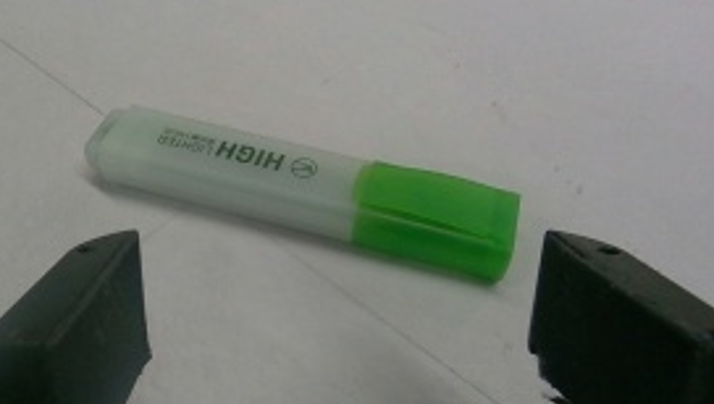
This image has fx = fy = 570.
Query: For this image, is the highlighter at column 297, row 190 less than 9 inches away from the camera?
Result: Yes.
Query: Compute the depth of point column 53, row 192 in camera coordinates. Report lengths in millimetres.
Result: ~161 millimetres.
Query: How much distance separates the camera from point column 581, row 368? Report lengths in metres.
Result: ~0.090 metres.
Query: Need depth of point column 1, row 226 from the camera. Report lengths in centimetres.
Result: ~15.2 centimetres.
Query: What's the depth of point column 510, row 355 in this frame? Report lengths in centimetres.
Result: ~13.6 centimetres.
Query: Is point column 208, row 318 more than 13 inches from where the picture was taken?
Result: No.
